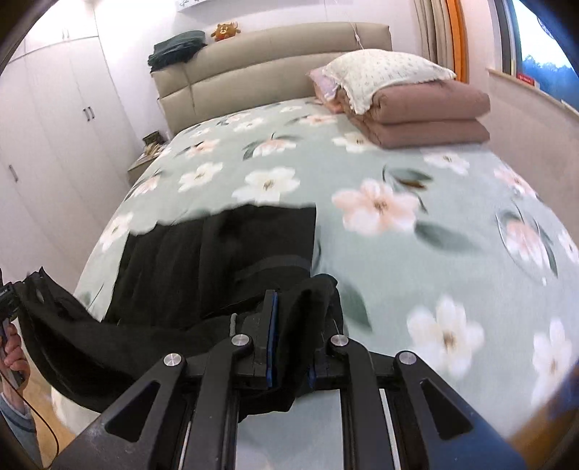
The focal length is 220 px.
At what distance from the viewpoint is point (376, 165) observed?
2.025ft

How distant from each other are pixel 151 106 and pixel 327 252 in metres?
2.063

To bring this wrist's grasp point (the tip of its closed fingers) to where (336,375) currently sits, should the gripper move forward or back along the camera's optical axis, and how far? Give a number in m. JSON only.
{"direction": "back", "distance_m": 0.064}

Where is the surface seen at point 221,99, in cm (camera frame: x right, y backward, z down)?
(-49.8, -135.7, -105.2)

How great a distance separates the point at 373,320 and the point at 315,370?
28.9 cm

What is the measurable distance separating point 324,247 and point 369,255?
0.091m

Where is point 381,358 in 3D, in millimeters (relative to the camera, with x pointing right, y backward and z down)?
(35, -70, 44)

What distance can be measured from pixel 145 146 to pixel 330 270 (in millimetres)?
2149

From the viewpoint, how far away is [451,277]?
33.0 centimetres

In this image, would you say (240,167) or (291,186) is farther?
(240,167)

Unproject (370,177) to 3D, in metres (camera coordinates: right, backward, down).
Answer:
(0.230, -0.578, -0.179)

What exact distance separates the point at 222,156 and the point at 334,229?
0.653 meters

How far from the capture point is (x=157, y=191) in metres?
0.782

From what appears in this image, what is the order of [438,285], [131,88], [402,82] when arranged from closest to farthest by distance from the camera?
[438,285]
[402,82]
[131,88]

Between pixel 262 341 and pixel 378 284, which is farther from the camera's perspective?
pixel 378 284

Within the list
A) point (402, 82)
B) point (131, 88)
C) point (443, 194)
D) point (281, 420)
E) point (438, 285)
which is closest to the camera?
point (281, 420)

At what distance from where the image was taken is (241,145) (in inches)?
36.07

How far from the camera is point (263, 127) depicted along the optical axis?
105.5 centimetres

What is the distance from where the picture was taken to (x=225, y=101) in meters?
1.370

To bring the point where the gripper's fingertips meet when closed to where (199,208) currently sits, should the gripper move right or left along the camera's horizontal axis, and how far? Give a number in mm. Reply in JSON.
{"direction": "left", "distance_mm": 265}

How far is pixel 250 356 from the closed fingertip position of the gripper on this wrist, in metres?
0.058

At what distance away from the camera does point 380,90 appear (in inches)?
24.08

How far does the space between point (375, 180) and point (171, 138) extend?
5.963ft

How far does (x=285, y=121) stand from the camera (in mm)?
1065

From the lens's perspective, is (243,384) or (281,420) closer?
(243,384)

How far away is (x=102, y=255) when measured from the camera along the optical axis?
57.3cm

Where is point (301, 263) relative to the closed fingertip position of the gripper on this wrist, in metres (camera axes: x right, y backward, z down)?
(0.019, -0.228, -0.001)
